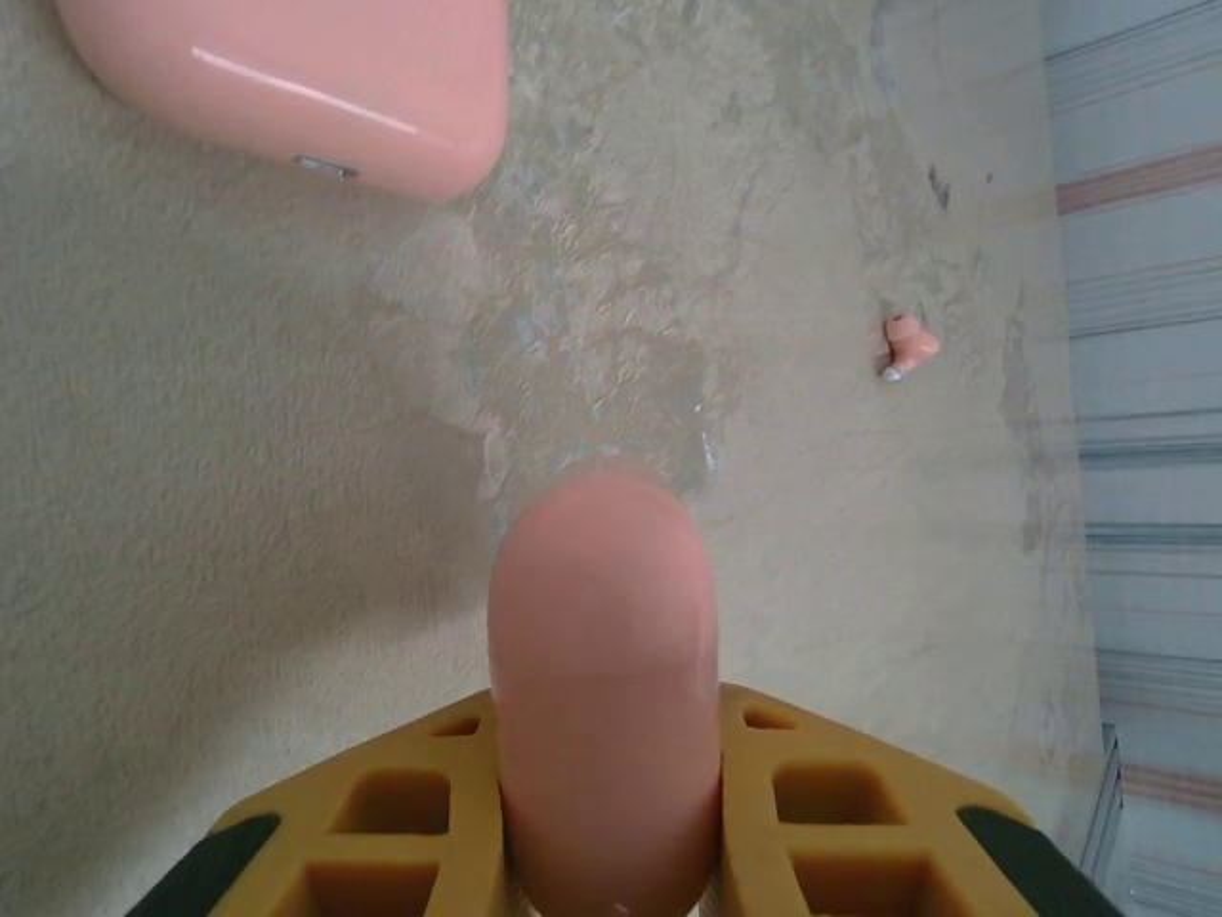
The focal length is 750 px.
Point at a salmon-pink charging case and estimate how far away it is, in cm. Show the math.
Position in the image: (384, 94)
Endpoints: (125, 100), (506, 100)
Size in the image = 506 - 125 = 381 px
Physical size: about 5.2 cm
Depth = focal length * physical size / size in the image = 750 * 5.2 / 381 = 10.2 cm
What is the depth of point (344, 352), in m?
0.112
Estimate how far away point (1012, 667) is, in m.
0.408
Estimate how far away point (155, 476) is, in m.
0.092
